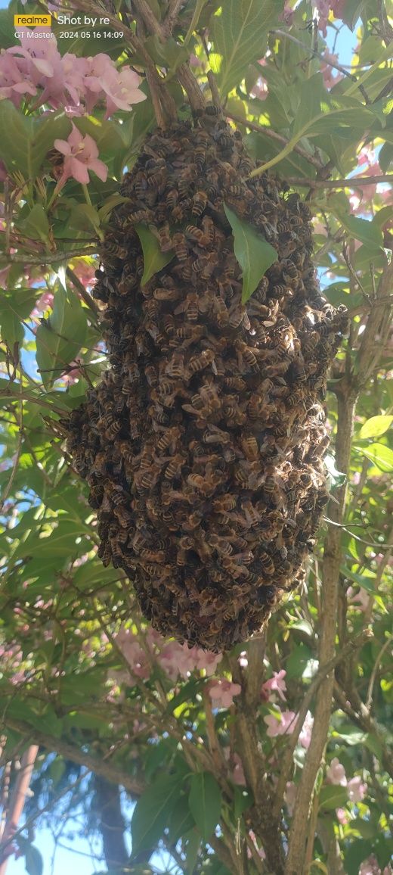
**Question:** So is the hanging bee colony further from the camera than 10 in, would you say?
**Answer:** Yes.

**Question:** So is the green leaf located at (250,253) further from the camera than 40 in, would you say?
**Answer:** No.

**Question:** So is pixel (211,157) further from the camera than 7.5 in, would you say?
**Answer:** Yes.

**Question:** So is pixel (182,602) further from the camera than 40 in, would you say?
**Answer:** No.

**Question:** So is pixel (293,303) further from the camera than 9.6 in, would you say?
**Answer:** Yes.

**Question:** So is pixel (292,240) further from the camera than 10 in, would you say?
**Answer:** Yes.

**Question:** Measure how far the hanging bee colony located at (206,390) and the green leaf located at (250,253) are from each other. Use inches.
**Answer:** 2.8

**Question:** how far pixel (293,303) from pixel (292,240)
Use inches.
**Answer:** 1.4

